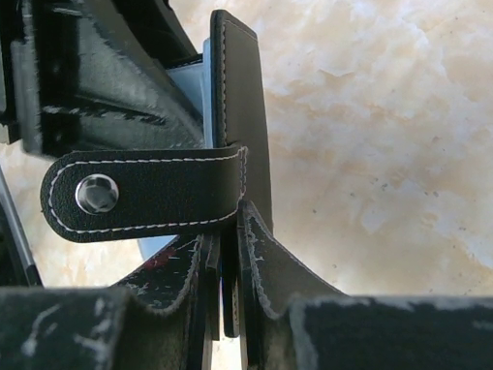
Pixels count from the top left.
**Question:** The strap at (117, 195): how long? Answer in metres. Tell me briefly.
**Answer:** The overall length of the strap at (117, 195) works out to 0.049 metres.

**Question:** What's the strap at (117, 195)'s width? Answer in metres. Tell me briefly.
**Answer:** The span of the strap at (117, 195) from edge to edge is 0.020 metres.

